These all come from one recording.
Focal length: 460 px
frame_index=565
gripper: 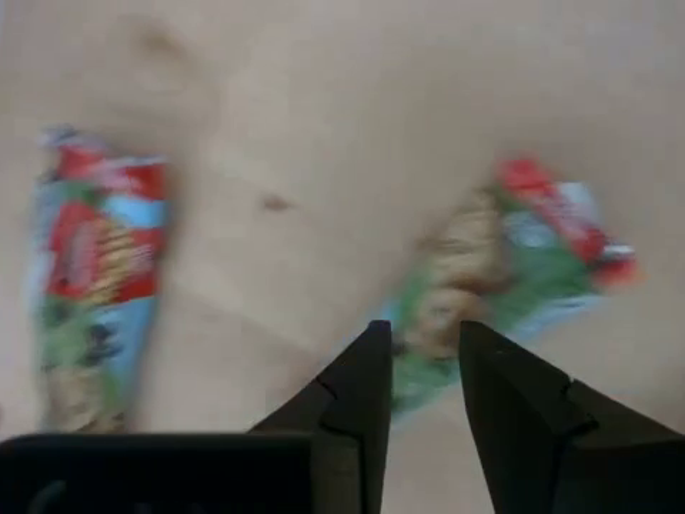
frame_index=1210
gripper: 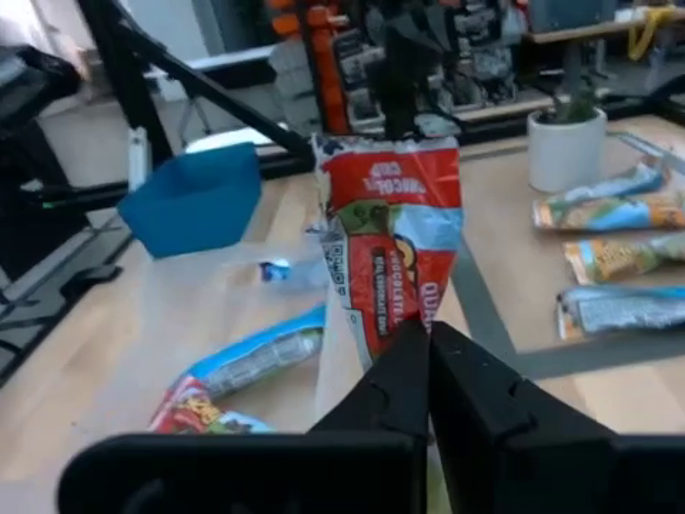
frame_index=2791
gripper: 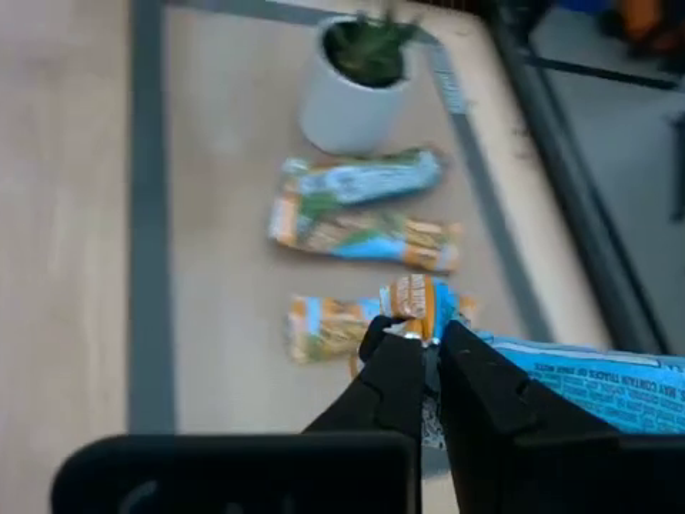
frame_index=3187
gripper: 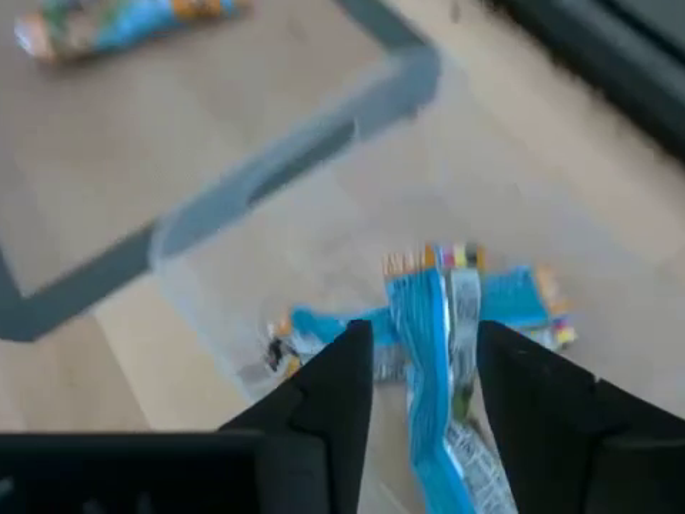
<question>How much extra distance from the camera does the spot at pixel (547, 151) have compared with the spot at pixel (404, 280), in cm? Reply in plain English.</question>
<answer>Subtracting the depth of the spot at pixel (404, 280) from that of the spot at pixel (547, 151) gives 6 cm.</answer>
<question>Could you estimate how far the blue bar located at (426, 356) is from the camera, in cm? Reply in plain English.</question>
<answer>The camera sees the blue bar located at (426, 356) at a depth of 18 cm.</answer>
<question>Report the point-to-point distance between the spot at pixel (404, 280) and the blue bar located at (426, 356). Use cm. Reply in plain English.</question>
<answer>The 3D distance between the spot at pixel (404, 280) and the blue bar located at (426, 356) comes to 3 cm.</answer>
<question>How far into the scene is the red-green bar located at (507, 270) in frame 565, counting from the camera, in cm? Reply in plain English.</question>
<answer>The red-green bar located at (507, 270) in frame 565 appears at a camera distance of 12 cm.</answer>
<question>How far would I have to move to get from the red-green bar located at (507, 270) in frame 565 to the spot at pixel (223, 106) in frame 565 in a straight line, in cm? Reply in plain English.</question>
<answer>The estimated distance from the spot at pixel (223, 106) in frame 565 to the red-green bar located at (507, 270) in frame 565 is 10 cm.</answer>
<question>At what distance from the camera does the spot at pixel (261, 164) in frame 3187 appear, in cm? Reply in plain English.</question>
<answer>The spot at pixel (261, 164) in frame 3187 has a depth from the camera of 27 cm.</answer>
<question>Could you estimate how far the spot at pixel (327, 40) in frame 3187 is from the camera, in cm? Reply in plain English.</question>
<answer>The spot at pixel (327, 40) in frame 3187 appears at a camera distance of 30 cm.</answer>
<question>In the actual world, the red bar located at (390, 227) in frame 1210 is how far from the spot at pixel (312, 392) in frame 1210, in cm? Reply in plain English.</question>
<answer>The distance separating the red bar located at (390, 227) in frame 1210 and the spot at pixel (312, 392) in frame 1210 is roughly 23 cm.</answer>
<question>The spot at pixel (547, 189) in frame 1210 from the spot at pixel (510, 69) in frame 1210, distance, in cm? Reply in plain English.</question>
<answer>Taking depth into account, the spot at pixel (547, 189) in frame 1210 and the spot at pixel (510, 69) in frame 1210 are 188 cm apart.</answer>
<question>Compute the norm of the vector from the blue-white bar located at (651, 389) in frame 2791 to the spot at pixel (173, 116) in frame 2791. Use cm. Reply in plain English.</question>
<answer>The Euclidean distance from the blue-white bar located at (651, 389) in frame 2791 to the spot at pixel (173, 116) in frame 2791 measures 34 cm.</answer>
